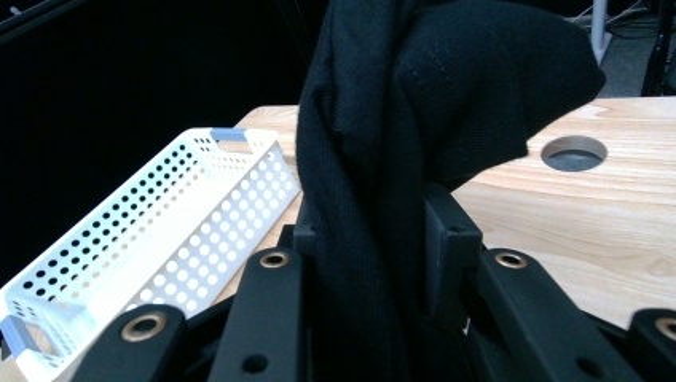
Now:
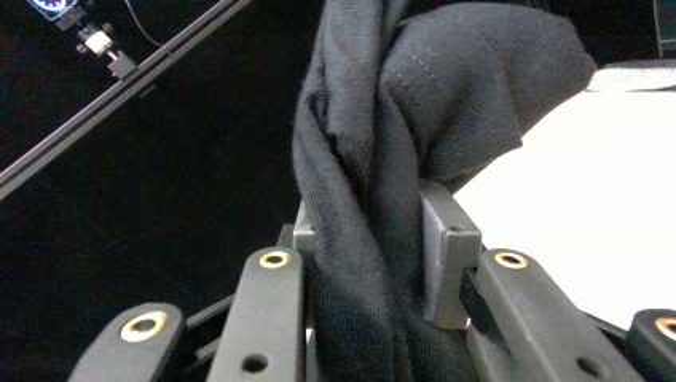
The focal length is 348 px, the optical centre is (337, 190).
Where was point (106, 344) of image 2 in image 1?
on the gripper
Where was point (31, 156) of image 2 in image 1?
out of view
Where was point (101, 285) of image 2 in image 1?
out of view
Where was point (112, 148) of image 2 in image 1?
out of view
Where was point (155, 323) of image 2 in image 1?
on the gripper
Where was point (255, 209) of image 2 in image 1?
[58, 220]
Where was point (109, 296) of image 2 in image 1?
out of view
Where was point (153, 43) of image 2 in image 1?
out of view
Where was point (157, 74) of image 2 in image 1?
out of view
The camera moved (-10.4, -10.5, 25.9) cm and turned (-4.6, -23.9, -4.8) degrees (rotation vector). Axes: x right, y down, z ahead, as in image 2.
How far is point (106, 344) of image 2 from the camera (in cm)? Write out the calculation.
Same point in image 1: it moves with the camera, so can't triangulate
Depth by eye ≈ 5.2 cm
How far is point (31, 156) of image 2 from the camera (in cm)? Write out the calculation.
Same point in image 1: out of view, so can't triangulate
Depth by eye ≈ 70.8 cm
